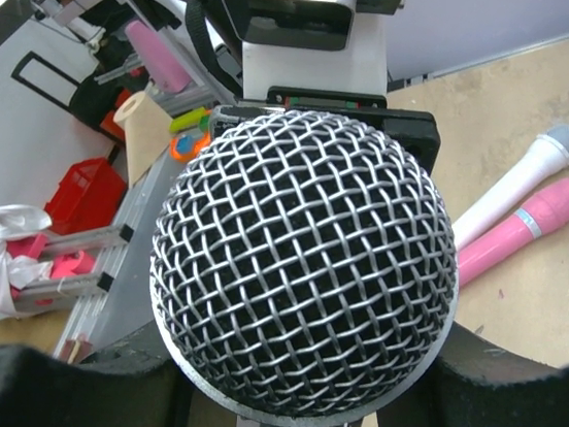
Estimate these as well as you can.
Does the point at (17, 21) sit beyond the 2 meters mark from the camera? no
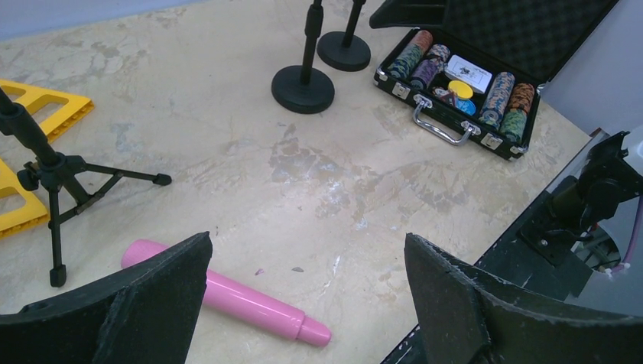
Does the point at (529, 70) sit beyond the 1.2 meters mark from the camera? no
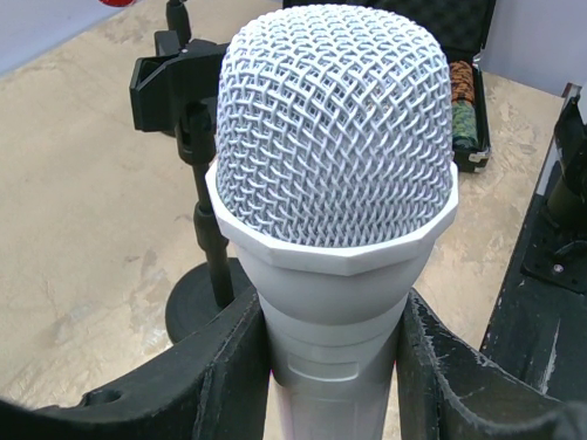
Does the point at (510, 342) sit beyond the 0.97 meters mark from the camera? no
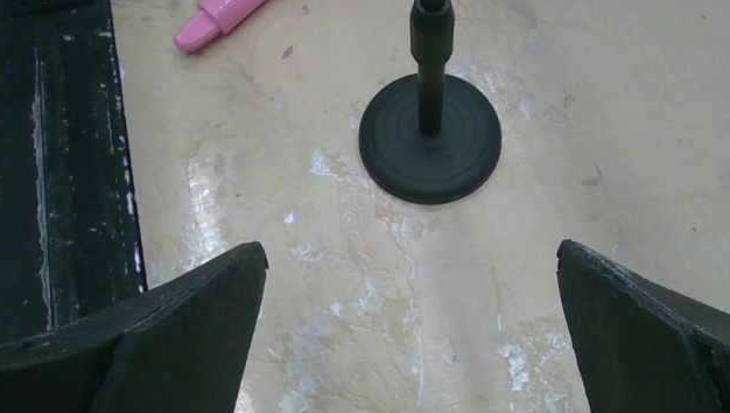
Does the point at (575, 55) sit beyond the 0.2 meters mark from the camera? yes
